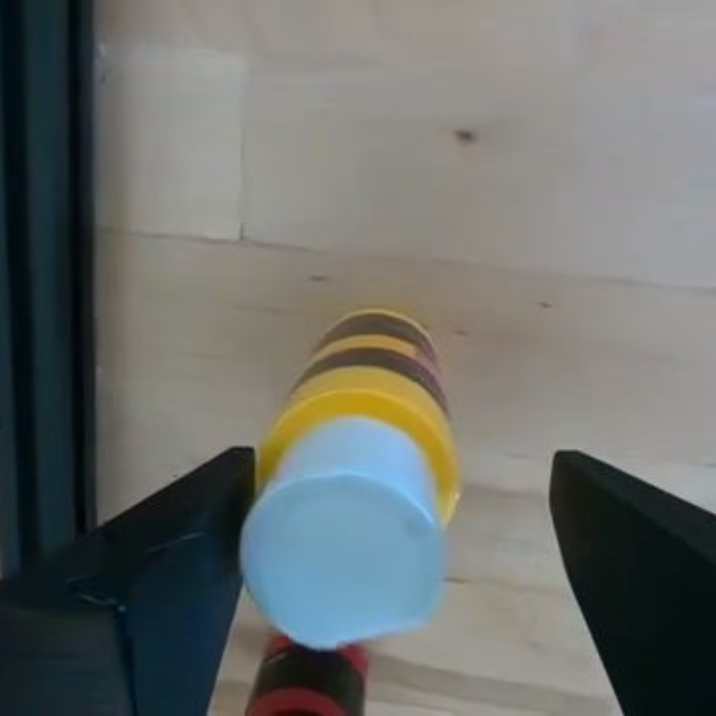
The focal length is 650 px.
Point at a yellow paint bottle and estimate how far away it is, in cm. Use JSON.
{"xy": [343, 547], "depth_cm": 8.3}
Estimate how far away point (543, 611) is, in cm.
19.2
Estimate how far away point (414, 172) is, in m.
0.164
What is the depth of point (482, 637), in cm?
19.6
